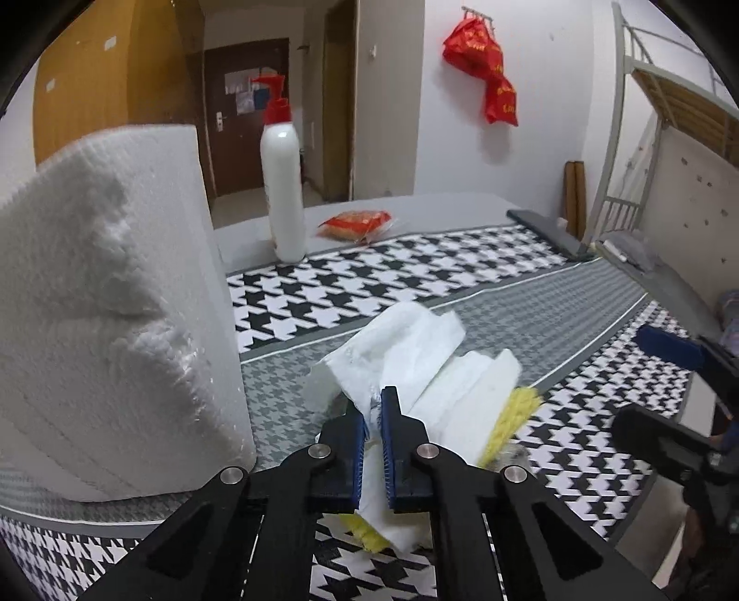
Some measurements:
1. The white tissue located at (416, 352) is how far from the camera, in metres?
0.150 m, roughly.
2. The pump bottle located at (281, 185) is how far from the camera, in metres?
0.233 m, roughly.
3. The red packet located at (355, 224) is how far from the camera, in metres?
0.320 m, roughly.
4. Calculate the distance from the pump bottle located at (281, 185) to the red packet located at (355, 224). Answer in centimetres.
Somewhere around 11.0 cm.
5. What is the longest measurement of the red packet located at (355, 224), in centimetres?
Best guess, 8.3 cm.
